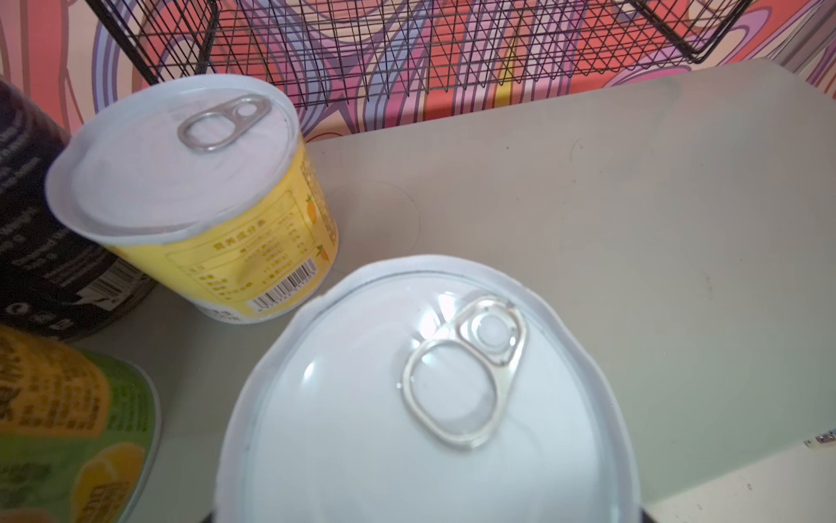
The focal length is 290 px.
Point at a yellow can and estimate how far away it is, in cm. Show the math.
Position in the image: (184, 178)
Edges: (153, 276), (272, 86)
Size in pixels = √((272 − 153)² + (276 − 86)²) = 224 px
True size ≈ 7.6 cm
Depth = focal length × true size / size in pixels = 290 × 7.6 / 224 = 9.8 cm
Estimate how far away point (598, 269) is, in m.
0.145
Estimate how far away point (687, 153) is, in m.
0.186
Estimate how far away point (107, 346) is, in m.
0.126
